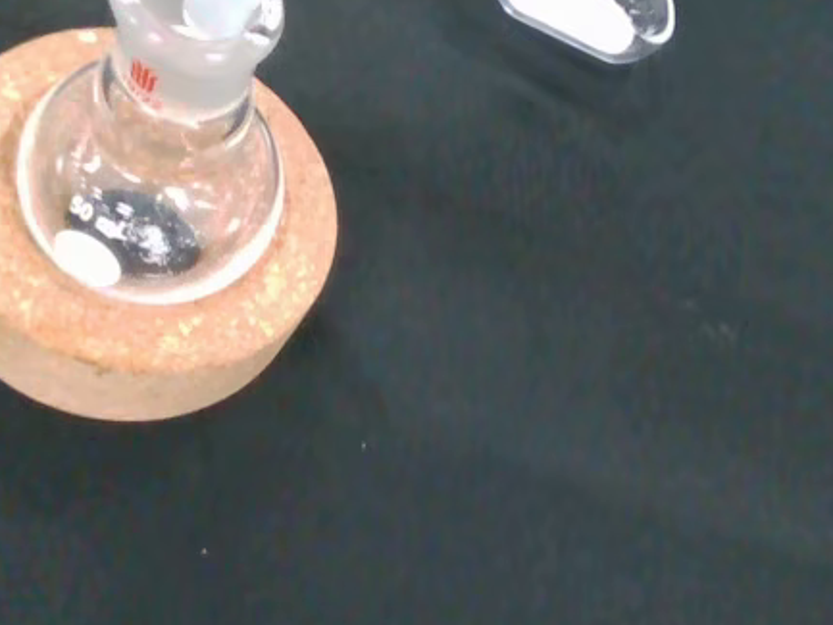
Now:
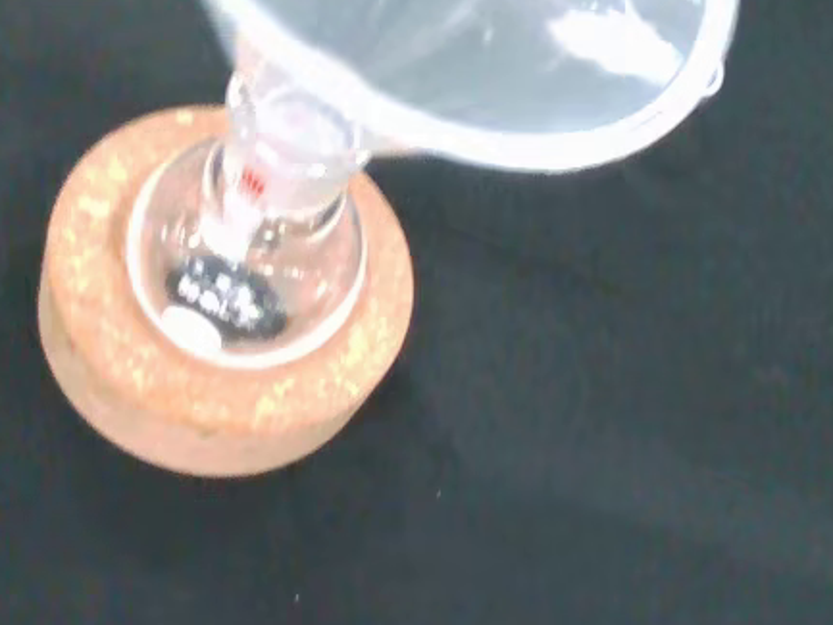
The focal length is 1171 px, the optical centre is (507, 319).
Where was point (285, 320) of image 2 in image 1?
[195, 255]
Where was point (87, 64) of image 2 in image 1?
out of view
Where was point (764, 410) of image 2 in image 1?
[710, 370]
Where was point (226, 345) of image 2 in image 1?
[126, 277]
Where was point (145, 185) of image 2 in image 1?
[39, 103]
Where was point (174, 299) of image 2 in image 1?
[67, 223]
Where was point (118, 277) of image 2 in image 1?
[7, 201]
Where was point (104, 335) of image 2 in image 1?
out of view
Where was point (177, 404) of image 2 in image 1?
[70, 338]
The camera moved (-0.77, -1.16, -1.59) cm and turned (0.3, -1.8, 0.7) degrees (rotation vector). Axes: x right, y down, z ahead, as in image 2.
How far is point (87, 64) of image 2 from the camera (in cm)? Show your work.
Same point in image 1: out of view, so can't triangulate
Estimated depth ≈ 29.3 cm
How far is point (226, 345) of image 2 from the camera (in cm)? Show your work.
Same point in image 1: (126, 277)
Lens distortion: small
Corrected for the turn = (126, 277) rotated by (-0.3, 1.8, -0.7) degrees = (166, 288)
Parallax in x = 166 - 226 = -60 px
Pixels from centre = 166 - 507 = -341 px
Depth = (focal length · move right - pixels from centre · move ahead) / parallax = (1171 · (-0.77) - (-341) · (-1.59)) / (-60) = (-901.67 - 542.19) / (-60) = -1443.86 / (-60) = 24.1 cm
